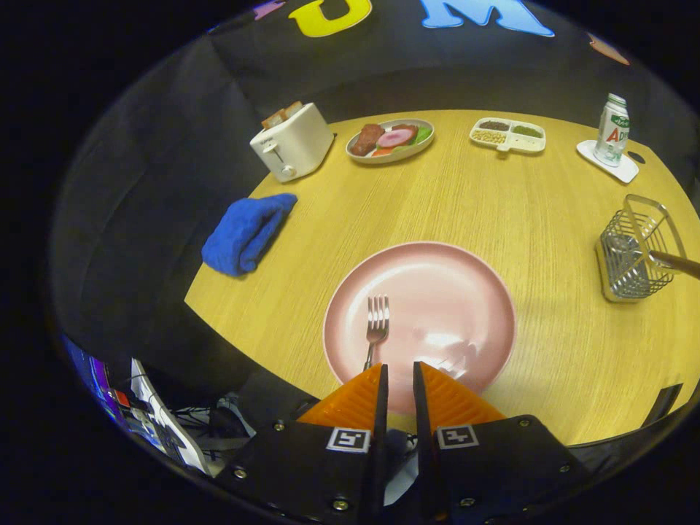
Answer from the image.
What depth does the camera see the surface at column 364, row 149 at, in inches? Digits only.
18

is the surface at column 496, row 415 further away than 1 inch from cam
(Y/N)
Y

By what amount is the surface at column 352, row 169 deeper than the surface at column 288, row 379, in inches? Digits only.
8

